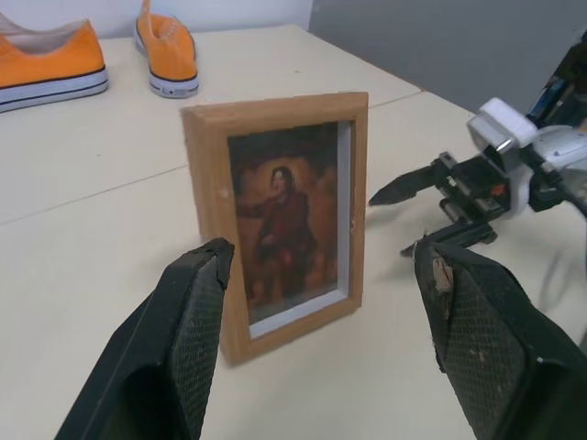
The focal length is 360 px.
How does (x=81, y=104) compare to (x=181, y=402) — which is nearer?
(x=181, y=402)

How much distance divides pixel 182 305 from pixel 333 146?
0.183 m

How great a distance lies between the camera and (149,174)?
366mm

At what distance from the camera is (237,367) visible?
0.240 meters

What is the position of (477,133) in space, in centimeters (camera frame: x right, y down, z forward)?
(14.4, -6.9, 27.6)

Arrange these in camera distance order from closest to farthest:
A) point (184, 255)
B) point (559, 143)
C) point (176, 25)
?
point (184, 255) < point (559, 143) < point (176, 25)

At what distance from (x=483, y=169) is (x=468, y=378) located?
259 millimetres

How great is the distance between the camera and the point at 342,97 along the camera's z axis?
0.221m

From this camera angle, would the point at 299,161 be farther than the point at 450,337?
Yes

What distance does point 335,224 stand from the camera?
0.256m

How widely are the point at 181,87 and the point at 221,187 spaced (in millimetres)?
346

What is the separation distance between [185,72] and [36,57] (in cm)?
16.6

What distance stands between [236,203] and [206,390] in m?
0.136

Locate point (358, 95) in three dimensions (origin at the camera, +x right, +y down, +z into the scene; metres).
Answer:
(0.043, -0.080, 0.227)

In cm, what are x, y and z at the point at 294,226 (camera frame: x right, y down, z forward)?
(0.3, 0.3, 23.7)

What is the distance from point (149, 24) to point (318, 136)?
436 mm

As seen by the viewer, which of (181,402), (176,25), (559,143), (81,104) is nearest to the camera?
(181,402)

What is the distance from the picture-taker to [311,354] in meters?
0.257

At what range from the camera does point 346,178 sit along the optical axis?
0.242m

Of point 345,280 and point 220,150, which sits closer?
point 220,150

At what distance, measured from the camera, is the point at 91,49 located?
0.436m

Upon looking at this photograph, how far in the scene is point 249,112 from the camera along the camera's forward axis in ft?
0.630

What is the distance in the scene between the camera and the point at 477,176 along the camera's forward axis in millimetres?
290
